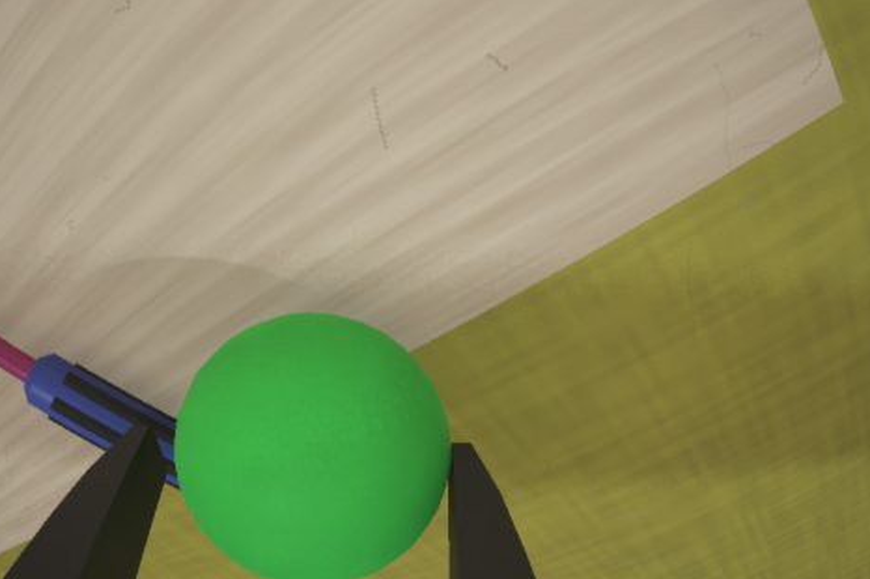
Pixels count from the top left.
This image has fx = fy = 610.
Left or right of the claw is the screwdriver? Left.
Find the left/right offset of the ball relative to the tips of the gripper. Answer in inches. Right 0.3 inches.
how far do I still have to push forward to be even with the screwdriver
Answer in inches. Around 0.8 inches.
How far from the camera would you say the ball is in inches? Around 3.7 inches.
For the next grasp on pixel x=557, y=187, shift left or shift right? Right.
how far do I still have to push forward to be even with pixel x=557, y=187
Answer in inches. Around 1.1 inches.
